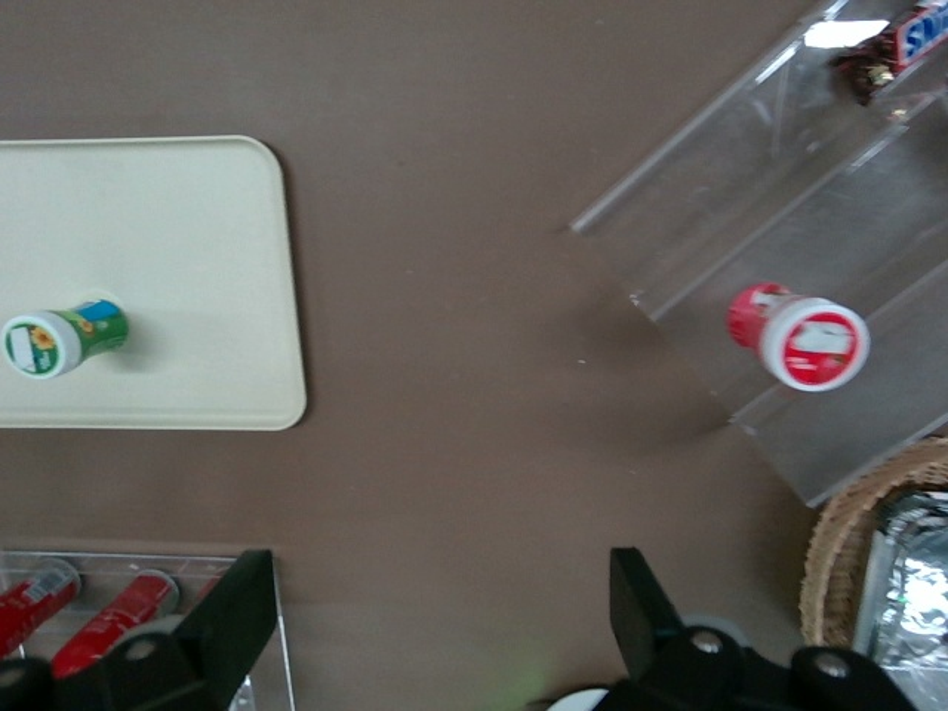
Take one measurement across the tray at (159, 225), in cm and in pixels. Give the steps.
Actual size ~ 27.3 cm
Edges: (153, 138), (153, 427)
Size in pixels = 427 - 138 = 289 px
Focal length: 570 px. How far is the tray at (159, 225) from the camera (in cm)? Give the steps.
Distance from the camera = focal length * actual size / size in pixels = 570 * 27.3 / 289 = 53.8 cm
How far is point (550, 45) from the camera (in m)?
0.448
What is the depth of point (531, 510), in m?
0.567
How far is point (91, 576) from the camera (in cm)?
62.2
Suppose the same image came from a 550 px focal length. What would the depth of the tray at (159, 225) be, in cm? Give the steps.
Distance from the camera = focal length * actual size / size in pixels = 550 * 27.3 / 289 = 52.0 cm
